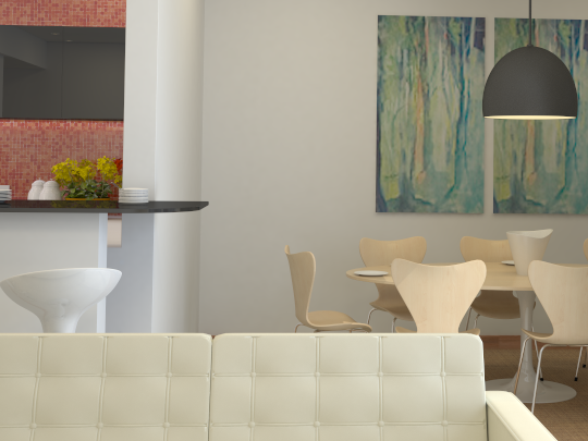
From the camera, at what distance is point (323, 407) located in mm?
2786

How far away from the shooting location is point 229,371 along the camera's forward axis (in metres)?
2.81

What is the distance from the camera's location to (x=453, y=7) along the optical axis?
285 inches

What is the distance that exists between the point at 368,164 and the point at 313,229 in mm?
643

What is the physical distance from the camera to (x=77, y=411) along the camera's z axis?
278 cm

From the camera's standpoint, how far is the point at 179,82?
572cm

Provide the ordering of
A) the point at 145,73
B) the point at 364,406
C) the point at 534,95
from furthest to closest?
1. the point at 534,95
2. the point at 145,73
3. the point at 364,406

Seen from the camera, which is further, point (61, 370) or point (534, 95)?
point (534, 95)

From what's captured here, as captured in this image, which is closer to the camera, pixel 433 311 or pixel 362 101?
pixel 433 311

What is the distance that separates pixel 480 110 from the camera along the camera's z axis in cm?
727

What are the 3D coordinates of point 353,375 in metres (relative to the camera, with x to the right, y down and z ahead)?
(0.17, 0.44, 2.80)

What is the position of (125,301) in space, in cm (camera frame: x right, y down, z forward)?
(-82, 39, 487)

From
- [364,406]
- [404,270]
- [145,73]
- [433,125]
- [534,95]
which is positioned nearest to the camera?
[364,406]

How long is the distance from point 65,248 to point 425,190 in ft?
12.0

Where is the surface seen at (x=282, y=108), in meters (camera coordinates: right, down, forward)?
(-0.09, -0.85, 7.28)

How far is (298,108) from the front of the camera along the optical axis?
7282 millimetres

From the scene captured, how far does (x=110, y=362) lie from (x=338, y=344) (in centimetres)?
64

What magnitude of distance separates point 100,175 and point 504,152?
306 cm

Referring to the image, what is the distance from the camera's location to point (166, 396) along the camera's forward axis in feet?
9.15

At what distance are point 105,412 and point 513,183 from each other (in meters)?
5.09

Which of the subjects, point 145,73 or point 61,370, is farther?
point 145,73

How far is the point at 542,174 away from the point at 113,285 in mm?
4351

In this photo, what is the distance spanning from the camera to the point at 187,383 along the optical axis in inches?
110
